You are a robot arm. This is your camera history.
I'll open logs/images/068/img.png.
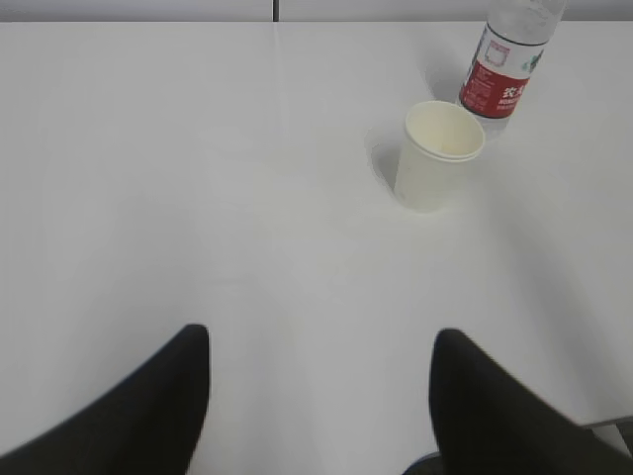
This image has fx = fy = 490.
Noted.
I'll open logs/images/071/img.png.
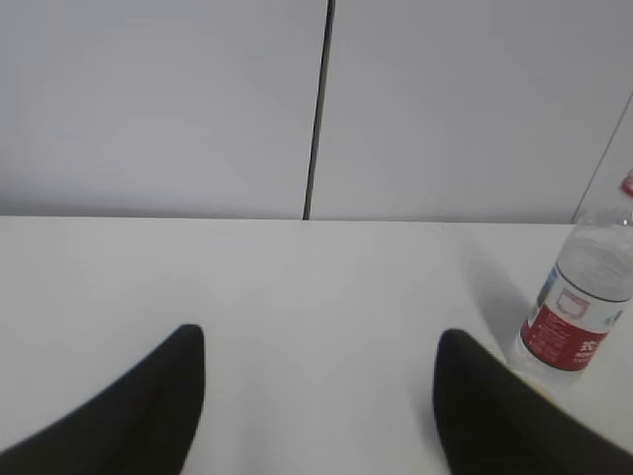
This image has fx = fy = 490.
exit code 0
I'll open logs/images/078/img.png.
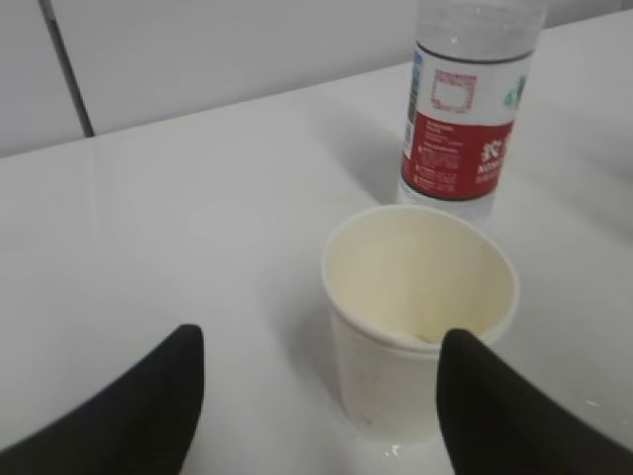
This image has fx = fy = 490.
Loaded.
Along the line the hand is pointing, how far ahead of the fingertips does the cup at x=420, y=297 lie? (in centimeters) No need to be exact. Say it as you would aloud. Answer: Ten centimetres
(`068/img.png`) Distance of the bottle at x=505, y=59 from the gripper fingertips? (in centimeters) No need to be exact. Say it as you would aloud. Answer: Forty-four centimetres
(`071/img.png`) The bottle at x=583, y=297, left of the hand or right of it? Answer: Right
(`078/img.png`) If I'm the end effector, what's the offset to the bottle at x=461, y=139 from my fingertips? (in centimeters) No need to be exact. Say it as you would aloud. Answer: Right eight centimetres / up two centimetres / forward seventeen centimetres
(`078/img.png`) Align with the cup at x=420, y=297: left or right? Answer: Right
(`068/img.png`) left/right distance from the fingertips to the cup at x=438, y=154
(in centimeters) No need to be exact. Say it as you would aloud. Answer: Right ten centimetres
